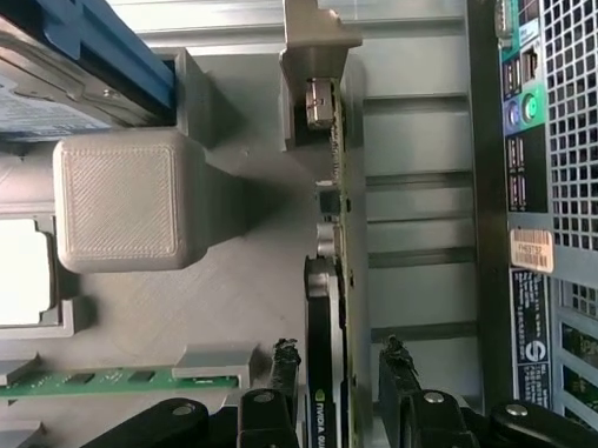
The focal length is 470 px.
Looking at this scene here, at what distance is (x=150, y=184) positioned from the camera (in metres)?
0.095

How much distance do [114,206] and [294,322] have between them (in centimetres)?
15.7

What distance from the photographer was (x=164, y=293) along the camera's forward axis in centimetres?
23.8

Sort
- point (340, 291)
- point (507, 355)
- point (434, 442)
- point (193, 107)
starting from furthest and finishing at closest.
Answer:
point (507, 355) > point (193, 107) > point (340, 291) > point (434, 442)

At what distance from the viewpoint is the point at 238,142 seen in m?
0.236

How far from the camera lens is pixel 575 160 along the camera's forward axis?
16.7cm

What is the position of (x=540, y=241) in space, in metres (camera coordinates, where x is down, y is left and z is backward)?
(0.007, -0.103, -0.191)

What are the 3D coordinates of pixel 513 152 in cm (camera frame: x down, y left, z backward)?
(-3.3, -10.0, -21.0)

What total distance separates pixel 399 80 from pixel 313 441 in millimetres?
175

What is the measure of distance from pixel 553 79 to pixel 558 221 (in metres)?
0.057

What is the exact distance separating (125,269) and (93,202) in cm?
1.5

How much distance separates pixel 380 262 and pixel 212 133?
109mm

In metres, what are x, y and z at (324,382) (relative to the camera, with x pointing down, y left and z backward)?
(0.056, -0.009, -0.162)

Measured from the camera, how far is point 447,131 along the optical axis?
238 mm

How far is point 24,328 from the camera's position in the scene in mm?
227

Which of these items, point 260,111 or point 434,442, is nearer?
point 434,442

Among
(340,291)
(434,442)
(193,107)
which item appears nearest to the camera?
(434,442)

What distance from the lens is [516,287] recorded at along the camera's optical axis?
0.733ft

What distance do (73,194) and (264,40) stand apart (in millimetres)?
171

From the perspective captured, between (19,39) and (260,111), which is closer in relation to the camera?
(19,39)

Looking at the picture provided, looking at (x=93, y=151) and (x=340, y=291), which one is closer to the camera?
(x=93, y=151)

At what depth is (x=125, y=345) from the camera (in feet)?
0.784

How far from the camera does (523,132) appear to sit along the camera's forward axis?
0.659ft
